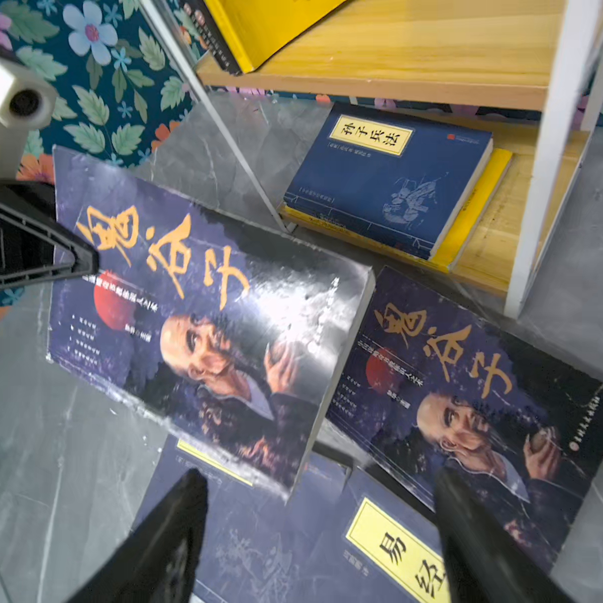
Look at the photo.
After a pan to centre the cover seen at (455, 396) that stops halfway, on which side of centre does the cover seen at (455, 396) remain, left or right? Right
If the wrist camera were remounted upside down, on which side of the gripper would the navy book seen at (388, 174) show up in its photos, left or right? Left
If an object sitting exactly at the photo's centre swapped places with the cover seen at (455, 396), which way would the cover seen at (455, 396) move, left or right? Left
